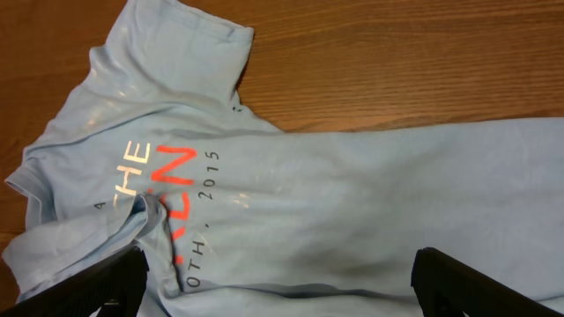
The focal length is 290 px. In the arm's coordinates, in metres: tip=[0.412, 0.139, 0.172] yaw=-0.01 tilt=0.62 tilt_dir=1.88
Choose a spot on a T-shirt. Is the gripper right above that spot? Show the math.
T-shirt: at (278, 220)
Going straight down, the gripper lands at: (321, 224)
Gap right in the picture ~ -0.041 m
Gap up in the picture ~ 0.003 m
Picture right, in the arm's axes = (cos(yaw), sin(yaw)) = (cos(-0.01), sin(-0.01)) = (1.000, -0.010)
Picture up, in the arm's axes = (-sin(yaw), cos(yaw)) = (0.010, 1.000)
Move = gap right * picture right + gap up * picture up = -0.041 * (1.000, -0.010) + 0.003 * (0.010, 1.000) = (-0.041, 0.003) m
Target = tip + move = (0.412, 0.139) + (-0.041, 0.003) = (0.371, 0.142) m
Length of the move = sqrt((-0.041)**2 + 0.003**2) = 0.041 m
Lined up (within 0.02 m)? 0.041 >= 0.02, so no
